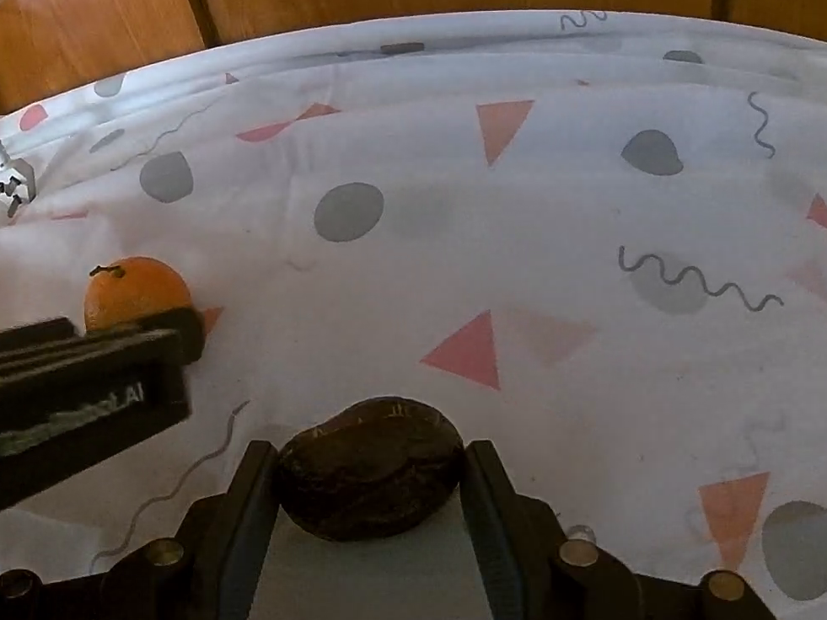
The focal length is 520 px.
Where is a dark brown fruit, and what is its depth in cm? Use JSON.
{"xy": [382, 466], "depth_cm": 10.5}
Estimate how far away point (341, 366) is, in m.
0.163
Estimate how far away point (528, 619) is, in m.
0.065
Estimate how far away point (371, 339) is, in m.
0.169
